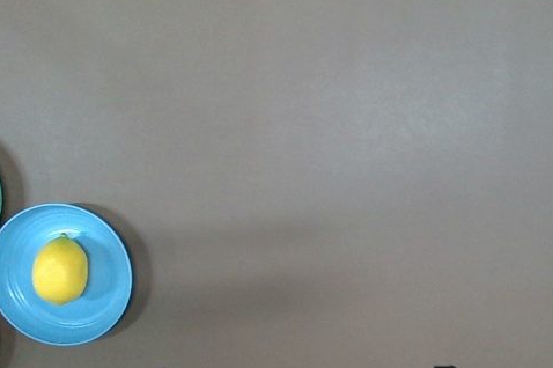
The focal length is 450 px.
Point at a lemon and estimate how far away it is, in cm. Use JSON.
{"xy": [60, 271], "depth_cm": 57.9}
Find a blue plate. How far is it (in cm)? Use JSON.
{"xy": [104, 301], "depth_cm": 62.9}
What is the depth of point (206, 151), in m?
0.609
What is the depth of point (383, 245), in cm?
61.8
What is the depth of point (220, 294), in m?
0.631
